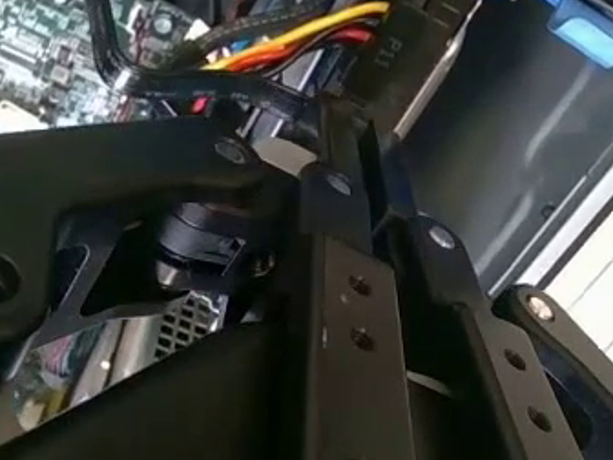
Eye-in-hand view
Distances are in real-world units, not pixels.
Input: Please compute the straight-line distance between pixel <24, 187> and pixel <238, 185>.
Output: Roughly 3.1 cm.
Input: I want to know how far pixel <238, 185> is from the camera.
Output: Roughly 10.5 cm.
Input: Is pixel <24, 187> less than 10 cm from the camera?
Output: Yes.
